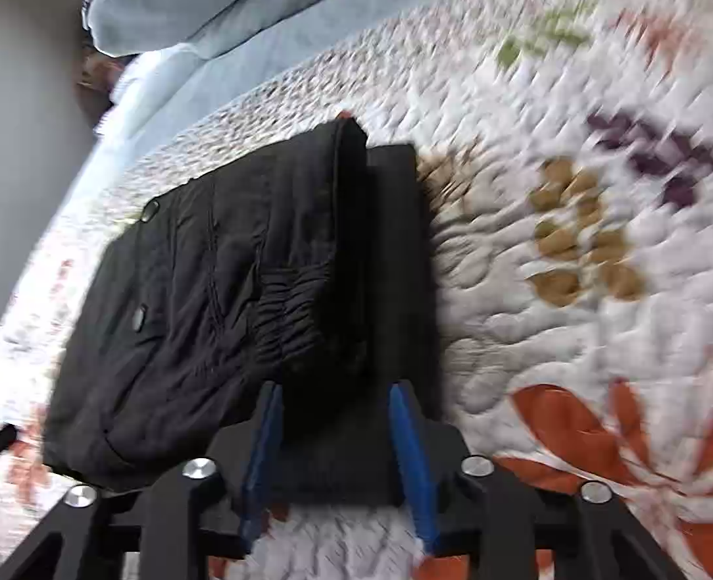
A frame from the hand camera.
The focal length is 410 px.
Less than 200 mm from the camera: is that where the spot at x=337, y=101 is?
No

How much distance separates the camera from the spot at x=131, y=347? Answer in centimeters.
23.3 cm

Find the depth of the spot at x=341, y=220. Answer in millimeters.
182 mm

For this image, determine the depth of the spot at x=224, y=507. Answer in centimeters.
7.0 cm

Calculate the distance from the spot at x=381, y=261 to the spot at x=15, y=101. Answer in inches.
78.9 in

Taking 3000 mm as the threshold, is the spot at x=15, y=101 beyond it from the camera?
No

